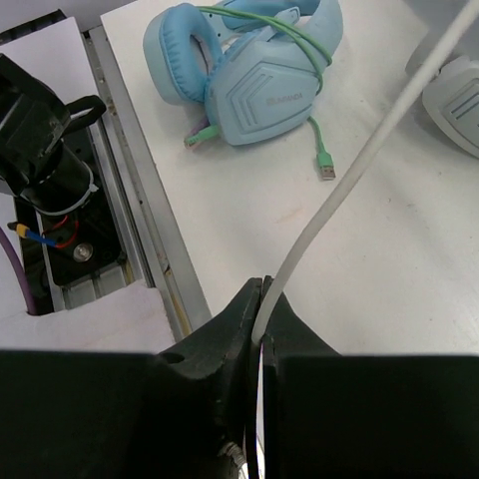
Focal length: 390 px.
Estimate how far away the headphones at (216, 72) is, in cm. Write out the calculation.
True size ≈ 15.8 cm
Endpoints: (150, 72), (322, 72)
Apparent size = 322 - 150 = 172 px
Depth = focal length × true size / apparent size = 390 × 15.8 / 172 = 35.8 cm
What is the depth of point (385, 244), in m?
0.342
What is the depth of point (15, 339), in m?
0.351
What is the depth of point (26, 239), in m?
0.393
